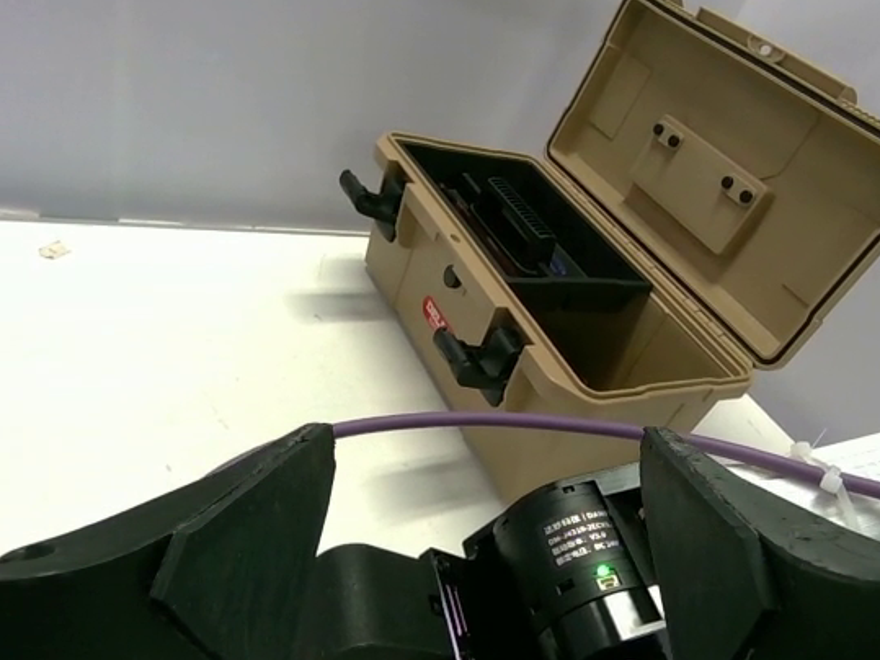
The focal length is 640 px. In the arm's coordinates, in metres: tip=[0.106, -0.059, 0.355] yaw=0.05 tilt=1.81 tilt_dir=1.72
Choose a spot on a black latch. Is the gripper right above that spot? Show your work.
Black latch: at (484, 365)
Spot straight below the gripper: (385, 625)
Gap right in the picture ≈ 0.067 m
Gap up in the picture ≈ 0.336 m
Picture right, in the arm's axes = (cos(yaw), sin(yaw)) = (cos(0.05), sin(0.05)) = (0.999, 0.050)
Picture up, in the arm's axes = (-sin(yaw), cos(yaw)) = (-0.050, 0.999)
Move = gap right × picture right + gap up × picture up = 0.067 × (0.999, 0.050) + 0.336 × (-0.050, 0.999) = (0.050, 0.339) m
New position = tip + move = (0.106, -0.059) + (0.050, 0.339) = (0.156, 0.280) m
Distance to move = √(0.050² + 0.339²) = 0.343 m
Lined up (within 0.02 m)? 0.343 ≥ 0.02, so no
